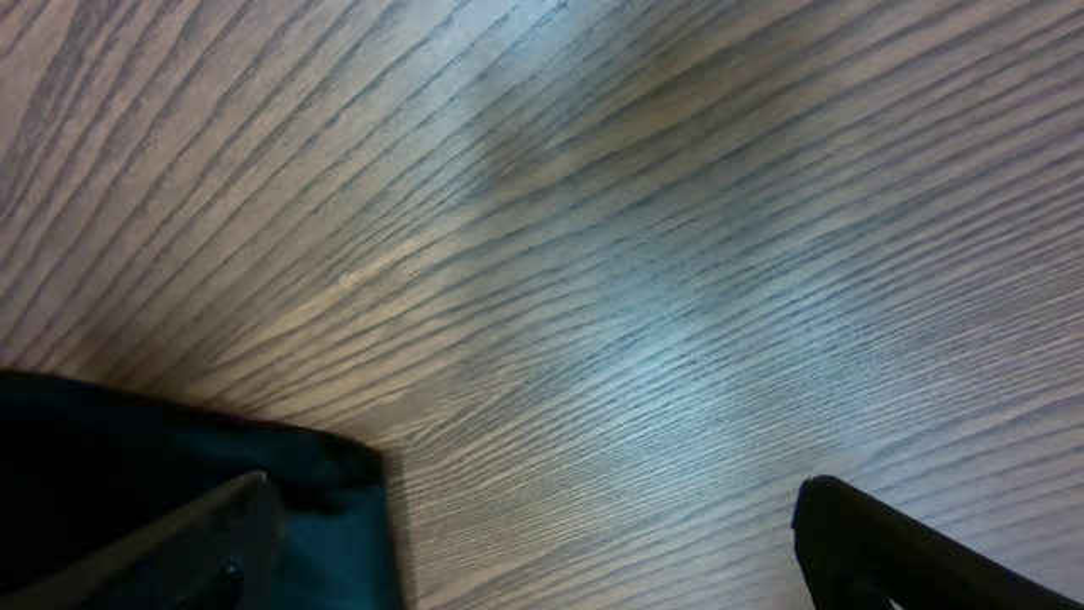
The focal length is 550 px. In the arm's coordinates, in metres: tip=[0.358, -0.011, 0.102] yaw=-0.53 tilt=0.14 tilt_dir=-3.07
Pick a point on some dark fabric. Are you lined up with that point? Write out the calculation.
Dark fabric: pixel (114, 454)
Going straight down, the gripper lands at: (575, 250)
Gap right in the picture ~ -0.222 m
Gap up in the picture ~ -0.117 m
Picture right, in the arm's axes = (cos(yaw), sin(yaw)) = (cos(-0.53), sin(-0.53)) = (0.863, -0.506)
Picture up, in the arm's axes = (-sin(yaw), cos(yaw)) = (0.506, 0.863)
Move = gap right * picture right + gap up * picture up = -0.222 * (0.863, -0.506) + (-0.117) * (0.506, 0.863) = (-0.251, 0.011) m
New position = tip + move = (0.358, -0.011) + (-0.251, 0.011) = (0.107, 0.000) m
Length of the move = sqrt((-0.251)**2 + 0.011**2) = 0.251 m
Lined up (within 0.02 m)? 0.251 >= 0.02, so no
